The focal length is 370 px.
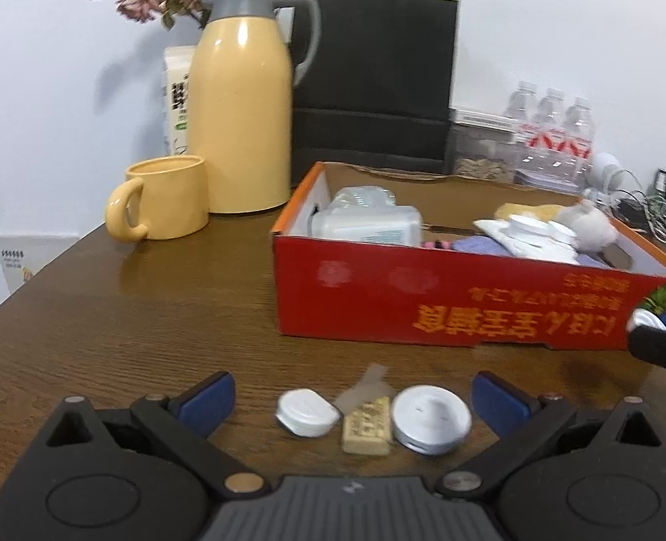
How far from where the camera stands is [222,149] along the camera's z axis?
41.1 cm

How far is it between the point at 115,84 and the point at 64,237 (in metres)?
0.417

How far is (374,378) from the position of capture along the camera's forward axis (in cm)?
19.0

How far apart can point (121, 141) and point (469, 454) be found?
32.36 inches

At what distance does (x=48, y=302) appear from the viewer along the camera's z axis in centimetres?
25.9

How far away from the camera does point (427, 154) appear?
53.9cm

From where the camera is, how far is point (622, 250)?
0.293 metres

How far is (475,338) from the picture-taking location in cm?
22.7

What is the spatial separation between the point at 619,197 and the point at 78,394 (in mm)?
892

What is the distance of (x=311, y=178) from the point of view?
1.080 ft

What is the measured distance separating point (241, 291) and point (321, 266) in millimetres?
106

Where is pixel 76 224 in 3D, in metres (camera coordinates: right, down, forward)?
(-0.641, -0.120, 0.762)

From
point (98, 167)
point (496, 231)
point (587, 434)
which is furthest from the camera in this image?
point (98, 167)

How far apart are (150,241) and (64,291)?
4.61 inches

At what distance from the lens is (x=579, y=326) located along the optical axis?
0.216 meters

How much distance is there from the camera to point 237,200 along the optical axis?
438 millimetres

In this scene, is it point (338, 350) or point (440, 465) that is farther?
point (338, 350)

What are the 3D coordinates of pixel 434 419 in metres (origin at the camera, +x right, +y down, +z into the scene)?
(0.049, 0.073, 0.167)

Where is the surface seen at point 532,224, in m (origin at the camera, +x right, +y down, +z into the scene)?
(0.167, -0.040, 0.279)

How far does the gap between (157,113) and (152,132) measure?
4.1cm

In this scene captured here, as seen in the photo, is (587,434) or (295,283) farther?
(295,283)

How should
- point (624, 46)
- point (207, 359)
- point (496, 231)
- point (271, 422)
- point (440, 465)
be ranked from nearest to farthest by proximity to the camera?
point (440, 465) < point (271, 422) < point (207, 359) < point (496, 231) < point (624, 46)

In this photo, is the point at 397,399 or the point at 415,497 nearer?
the point at 415,497
